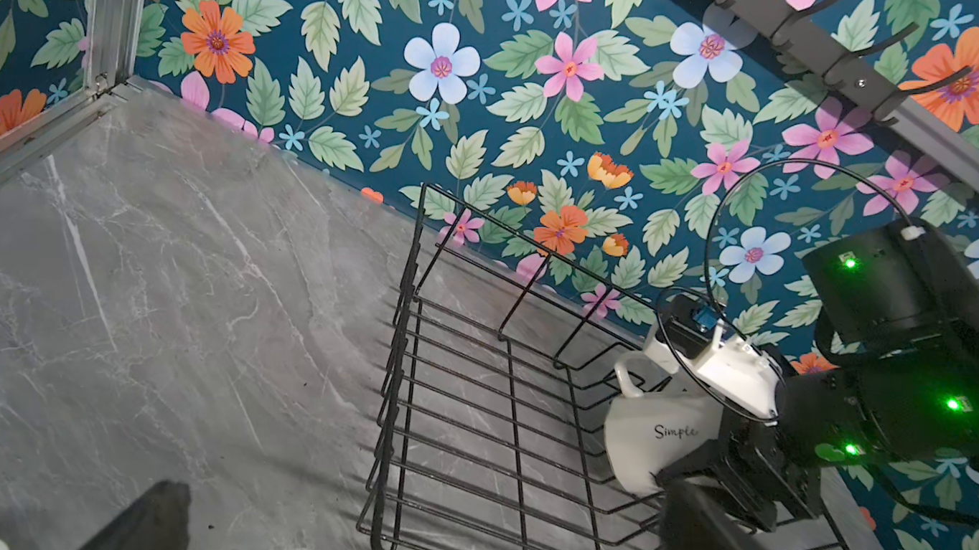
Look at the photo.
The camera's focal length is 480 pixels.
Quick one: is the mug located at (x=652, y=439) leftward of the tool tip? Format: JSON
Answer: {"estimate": false}
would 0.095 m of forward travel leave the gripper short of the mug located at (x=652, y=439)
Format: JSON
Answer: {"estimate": true}
